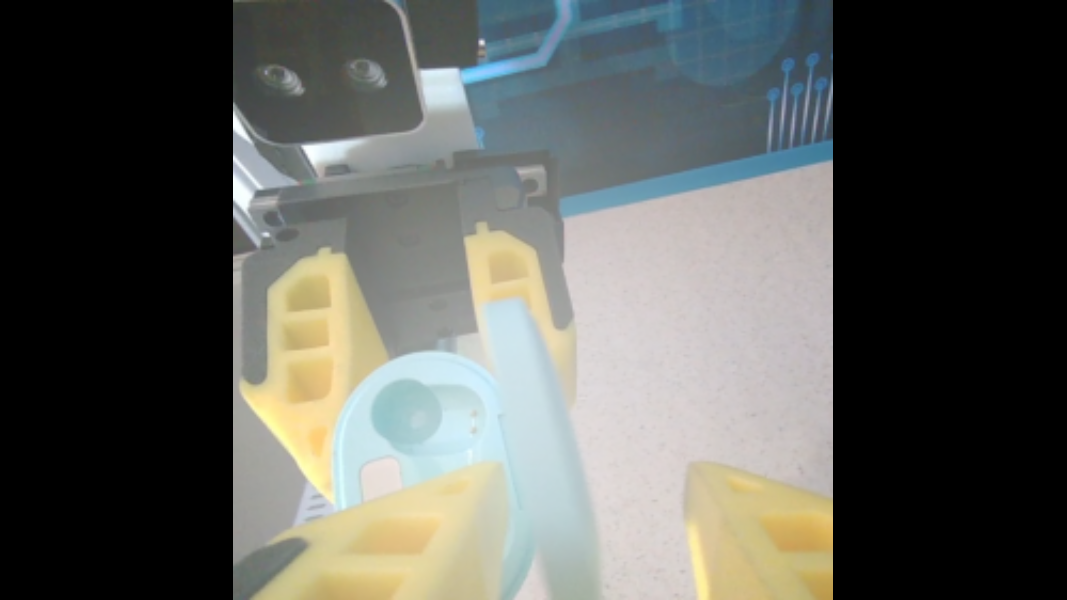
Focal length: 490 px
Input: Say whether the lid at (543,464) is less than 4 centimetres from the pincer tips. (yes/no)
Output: Yes
